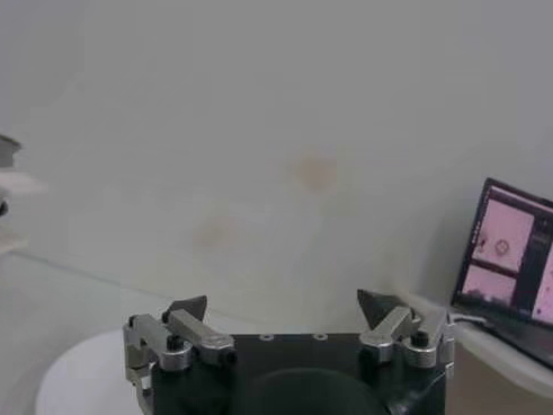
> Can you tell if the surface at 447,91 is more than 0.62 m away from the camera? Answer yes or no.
yes
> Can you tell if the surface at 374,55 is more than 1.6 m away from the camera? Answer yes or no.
no
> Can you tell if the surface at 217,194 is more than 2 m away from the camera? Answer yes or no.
no
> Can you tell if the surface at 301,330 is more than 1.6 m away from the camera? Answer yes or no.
no
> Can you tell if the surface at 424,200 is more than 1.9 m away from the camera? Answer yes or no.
no
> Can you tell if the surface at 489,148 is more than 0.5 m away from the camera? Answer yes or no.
yes
